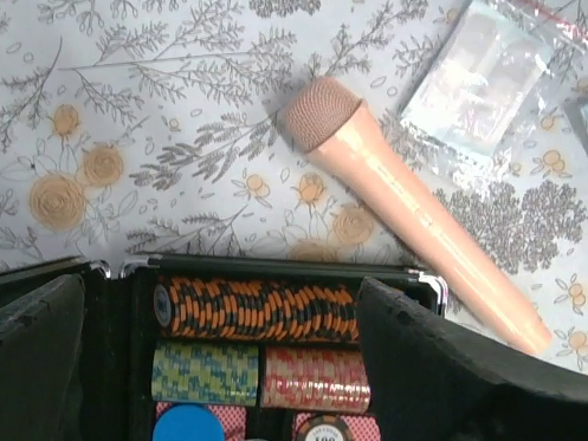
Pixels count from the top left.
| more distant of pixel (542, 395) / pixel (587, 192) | pixel (587, 192) |
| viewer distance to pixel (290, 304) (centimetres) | 32.1 |
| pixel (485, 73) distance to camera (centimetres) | 35.2 |
